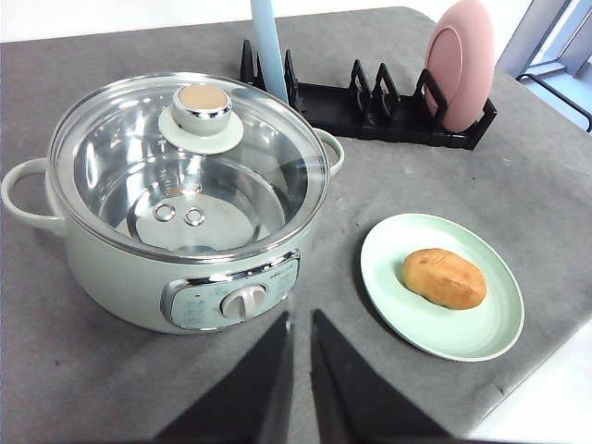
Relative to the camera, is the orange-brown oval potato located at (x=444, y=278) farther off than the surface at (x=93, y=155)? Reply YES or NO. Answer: YES
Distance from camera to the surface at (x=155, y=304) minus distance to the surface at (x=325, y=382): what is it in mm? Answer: The gap is 254 mm.
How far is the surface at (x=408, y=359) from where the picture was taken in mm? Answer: The camera is 454 mm from the surface at (x=408, y=359).
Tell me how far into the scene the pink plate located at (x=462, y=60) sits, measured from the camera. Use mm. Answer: I'd say 613 mm.
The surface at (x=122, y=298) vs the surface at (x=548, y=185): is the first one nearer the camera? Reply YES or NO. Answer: YES
